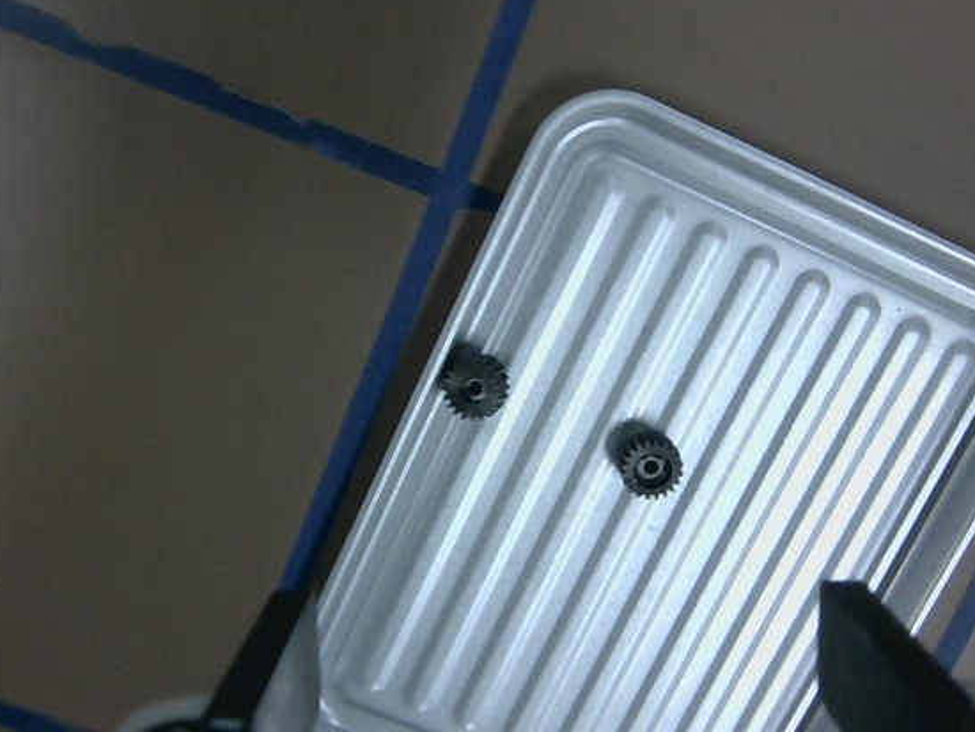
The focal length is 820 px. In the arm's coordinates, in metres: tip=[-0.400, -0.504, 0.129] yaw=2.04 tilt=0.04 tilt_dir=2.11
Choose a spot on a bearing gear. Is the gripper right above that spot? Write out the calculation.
Bearing gear: pixel (472, 381)
Going straight down, the gripper lands at: (523, 429)
Error right in the picture ≈ -0.017 m
Error up in the picture ≈ 0.019 m
Picture right, in the arm's axes = (cos(yaw), sin(yaw)) = (cos(2.04), sin(2.04)) = (-0.452, 0.892)
Picture up, in the arm's axes = (-sin(yaw), cos(yaw)) = (-0.892, -0.452)
Move = error right · picture right + error up · picture up = -0.017 · (-0.452, 0.892) + 0.019 · (-0.892, -0.452) = (-0.009, -0.024) m
Goal = tip + move = (-0.400, -0.504) + (-0.009, -0.024) = (-0.409, -0.528) m
Distance to move = √((-0.009)² + (-0.024)²) = 0.026 m
Lined up (within 0.02 m)? 0.026 ≥ 0.02, so no
